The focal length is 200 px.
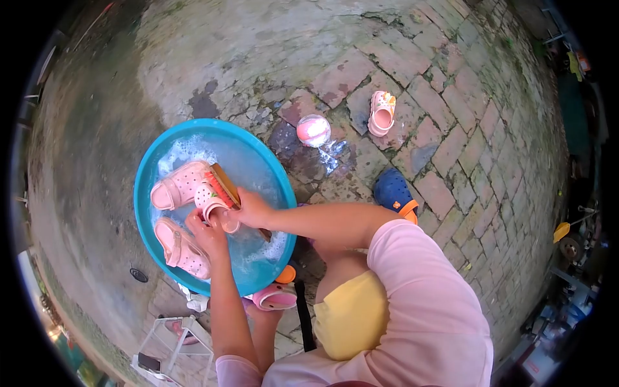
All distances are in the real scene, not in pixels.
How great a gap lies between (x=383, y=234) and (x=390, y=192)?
0.34 m

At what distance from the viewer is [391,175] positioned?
21.57 inches

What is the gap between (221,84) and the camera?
50.6cm

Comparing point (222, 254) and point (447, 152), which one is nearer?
point (222, 254)

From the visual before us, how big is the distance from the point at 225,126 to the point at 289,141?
0.707 ft

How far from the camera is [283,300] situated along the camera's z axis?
586mm

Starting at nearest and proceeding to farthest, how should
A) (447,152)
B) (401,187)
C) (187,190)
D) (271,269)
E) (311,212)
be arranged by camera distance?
(311,212) < (187,190) < (271,269) < (401,187) < (447,152)

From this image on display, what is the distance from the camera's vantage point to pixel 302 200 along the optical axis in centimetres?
59.5

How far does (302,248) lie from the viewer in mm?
610

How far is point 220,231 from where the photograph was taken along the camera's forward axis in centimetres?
38.7

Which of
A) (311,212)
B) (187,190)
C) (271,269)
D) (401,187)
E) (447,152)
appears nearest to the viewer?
(311,212)

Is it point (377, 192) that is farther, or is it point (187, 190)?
point (377, 192)

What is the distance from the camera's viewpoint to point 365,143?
584 millimetres

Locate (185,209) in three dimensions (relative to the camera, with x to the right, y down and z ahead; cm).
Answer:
(-33.4, 5.4, 43.8)

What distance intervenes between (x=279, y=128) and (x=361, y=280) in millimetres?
472

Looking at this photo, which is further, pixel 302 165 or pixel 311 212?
pixel 302 165

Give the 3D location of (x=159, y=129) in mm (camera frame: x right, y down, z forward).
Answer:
(-520, -200, 496)

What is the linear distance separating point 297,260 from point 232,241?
0.24m

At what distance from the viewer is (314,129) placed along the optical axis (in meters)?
0.49

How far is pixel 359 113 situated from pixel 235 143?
14.61 inches

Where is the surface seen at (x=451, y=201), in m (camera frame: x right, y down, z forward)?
(0.546, 0.048, 0.643)

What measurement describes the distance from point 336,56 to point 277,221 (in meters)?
0.53

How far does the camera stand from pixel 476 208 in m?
0.66
